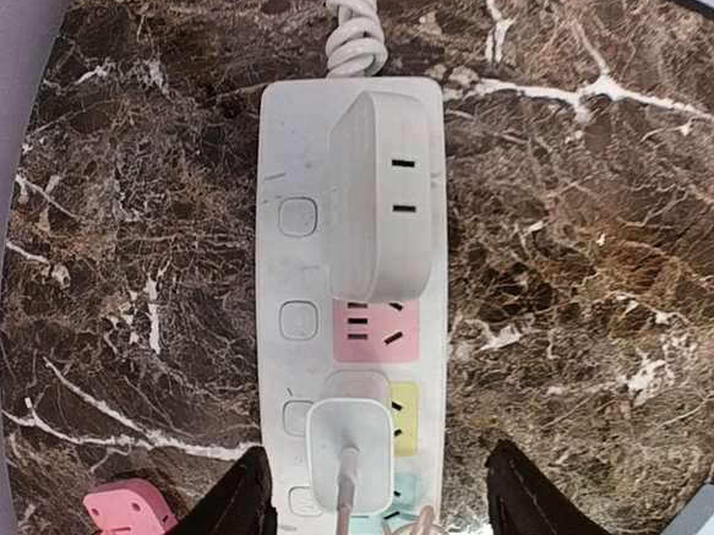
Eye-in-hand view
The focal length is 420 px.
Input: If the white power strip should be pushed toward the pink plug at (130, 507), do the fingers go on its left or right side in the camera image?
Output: right
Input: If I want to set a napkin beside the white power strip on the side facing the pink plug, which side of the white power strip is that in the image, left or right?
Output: left
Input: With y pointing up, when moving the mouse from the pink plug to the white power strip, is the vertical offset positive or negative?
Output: positive
